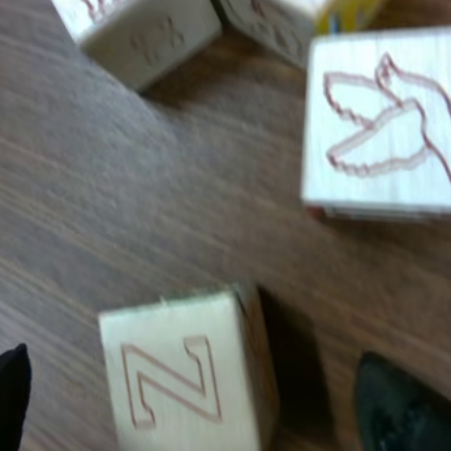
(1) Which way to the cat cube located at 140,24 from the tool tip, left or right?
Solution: left
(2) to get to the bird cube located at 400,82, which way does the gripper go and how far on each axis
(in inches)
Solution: right 1.4 inches, up 2.4 inches, forward 0.1 inches
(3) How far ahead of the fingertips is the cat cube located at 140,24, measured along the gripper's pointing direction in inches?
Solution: approx. 1.3 inches
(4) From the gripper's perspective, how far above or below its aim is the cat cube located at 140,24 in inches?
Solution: up 2.8 inches
